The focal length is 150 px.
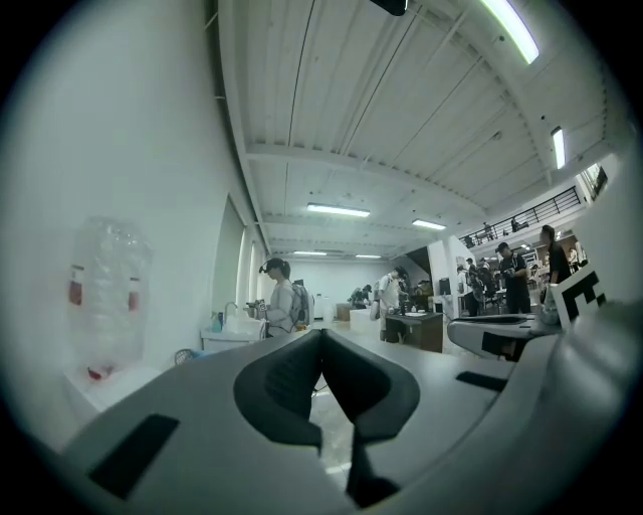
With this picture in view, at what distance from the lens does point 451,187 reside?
2260mm

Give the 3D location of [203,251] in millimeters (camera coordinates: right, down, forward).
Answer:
(-1056, -31, 1199)

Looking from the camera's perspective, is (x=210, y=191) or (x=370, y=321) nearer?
(x=210, y=191)

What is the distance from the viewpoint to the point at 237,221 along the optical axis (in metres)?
2.72

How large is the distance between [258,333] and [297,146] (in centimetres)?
217.0

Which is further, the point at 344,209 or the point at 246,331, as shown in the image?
the point at 344,209

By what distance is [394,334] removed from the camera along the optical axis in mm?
2353

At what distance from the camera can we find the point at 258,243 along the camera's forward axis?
416.7 centimetres

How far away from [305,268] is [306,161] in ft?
12.68

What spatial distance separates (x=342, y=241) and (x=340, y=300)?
2.04 m

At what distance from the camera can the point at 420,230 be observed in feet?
14.42

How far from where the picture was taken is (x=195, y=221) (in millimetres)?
1021

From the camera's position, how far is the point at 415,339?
6.180 ft

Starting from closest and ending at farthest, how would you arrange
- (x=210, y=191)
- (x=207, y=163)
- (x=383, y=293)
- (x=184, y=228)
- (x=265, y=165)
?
(x=184, y=228) < (x=207, y=163) < (x=210, y=191) < (x=265, y=165) < (x=383, y=293)

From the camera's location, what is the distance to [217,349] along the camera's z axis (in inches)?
42.22

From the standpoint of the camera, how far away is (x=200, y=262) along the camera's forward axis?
1.15 meters

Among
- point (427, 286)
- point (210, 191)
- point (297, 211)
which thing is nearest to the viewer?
point (210, 191)

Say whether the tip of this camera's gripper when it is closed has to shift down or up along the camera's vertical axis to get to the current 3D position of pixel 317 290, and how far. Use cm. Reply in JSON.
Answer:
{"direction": "down", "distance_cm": 114.6}

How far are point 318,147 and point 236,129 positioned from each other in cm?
100.8

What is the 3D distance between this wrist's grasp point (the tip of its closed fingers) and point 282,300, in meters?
1.54

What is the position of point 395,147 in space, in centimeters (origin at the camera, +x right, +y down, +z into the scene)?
(101.2, -143.1, 163.9)

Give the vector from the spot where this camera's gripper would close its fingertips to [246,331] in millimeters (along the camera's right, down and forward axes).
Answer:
(-697, 674, 1176)

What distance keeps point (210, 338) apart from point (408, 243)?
6008mm

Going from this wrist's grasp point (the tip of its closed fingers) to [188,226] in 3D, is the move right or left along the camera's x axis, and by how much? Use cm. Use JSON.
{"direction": "left", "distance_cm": 99.0}

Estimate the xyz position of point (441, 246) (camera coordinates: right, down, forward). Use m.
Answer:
(4.466, -0.306, 4.659)

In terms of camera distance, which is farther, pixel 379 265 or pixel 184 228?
pixel 379 265

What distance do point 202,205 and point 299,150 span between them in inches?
51.44
